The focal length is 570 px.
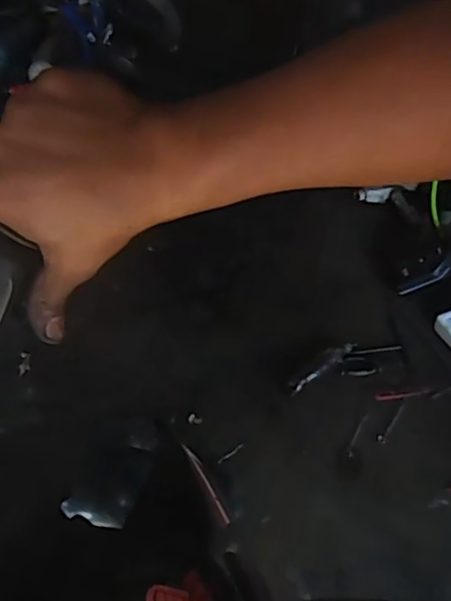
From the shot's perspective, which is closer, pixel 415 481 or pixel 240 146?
pixel 240 146

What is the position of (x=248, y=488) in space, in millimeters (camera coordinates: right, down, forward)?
(49, 402, 1272)

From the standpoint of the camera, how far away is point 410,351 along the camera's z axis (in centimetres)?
146.7

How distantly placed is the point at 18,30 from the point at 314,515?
1906mm

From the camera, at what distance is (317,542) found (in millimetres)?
1218

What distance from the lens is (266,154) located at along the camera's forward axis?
11.06 inches

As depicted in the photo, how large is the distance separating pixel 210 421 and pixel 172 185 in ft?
3.75

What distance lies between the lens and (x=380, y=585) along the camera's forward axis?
1.17 m

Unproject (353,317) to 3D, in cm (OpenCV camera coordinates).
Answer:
(35.6, 4.3, 159.3)

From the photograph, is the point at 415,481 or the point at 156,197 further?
the point at 415,481

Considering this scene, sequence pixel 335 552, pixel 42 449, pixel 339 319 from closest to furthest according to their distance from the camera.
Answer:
pixel 42 449 → pixel 335 552 → pixel 339 319

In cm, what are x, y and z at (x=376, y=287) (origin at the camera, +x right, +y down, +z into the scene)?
(42.0, -3.9, 159.0)

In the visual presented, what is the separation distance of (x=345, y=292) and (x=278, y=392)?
372 millimetres

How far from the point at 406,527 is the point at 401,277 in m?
0.64

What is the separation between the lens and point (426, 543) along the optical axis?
1219 mm

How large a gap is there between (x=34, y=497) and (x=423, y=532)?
0.92 m

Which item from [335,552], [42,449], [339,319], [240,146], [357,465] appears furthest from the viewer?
[339,319]

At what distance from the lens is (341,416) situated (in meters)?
1.39

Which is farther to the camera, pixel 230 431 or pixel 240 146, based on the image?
pixel 230 431

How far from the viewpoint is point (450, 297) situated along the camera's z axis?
1558mm

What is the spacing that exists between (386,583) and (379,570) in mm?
25

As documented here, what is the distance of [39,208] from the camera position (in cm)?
28.8

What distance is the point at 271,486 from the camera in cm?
128.6
